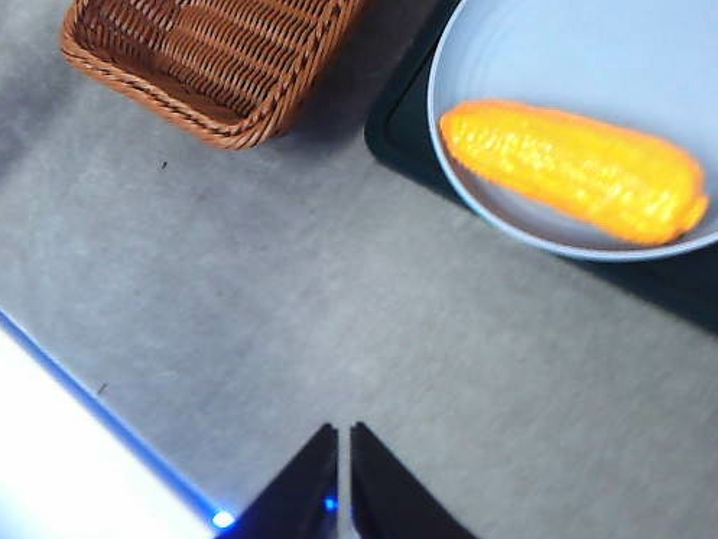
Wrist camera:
(1) Suppose the plate at 662,38 and a cup placed at the exact middle of the image trade positions. Which way does the cup travel, right or left?
Solution: right
(2) Say someone nudges the basket at 218,38 straight away from the middle of the picture. Would it slide right or left?
Solution: left
